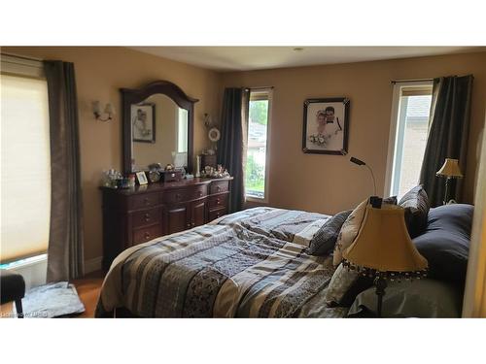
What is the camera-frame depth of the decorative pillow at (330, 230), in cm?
188.1
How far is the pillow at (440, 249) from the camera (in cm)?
124.3
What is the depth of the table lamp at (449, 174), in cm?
271.5
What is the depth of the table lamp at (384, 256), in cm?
95.5
